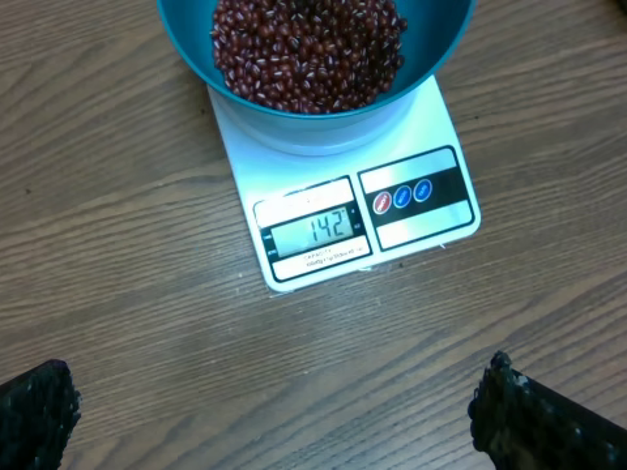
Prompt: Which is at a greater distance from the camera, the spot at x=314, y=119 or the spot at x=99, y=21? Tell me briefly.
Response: The spot at x=99, y=21, I'd say.

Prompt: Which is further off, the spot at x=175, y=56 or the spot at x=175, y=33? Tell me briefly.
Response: The spot at x=175, y=56.

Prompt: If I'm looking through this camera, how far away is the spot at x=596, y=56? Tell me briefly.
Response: Roughly 13.0 inches from the viewpoint.

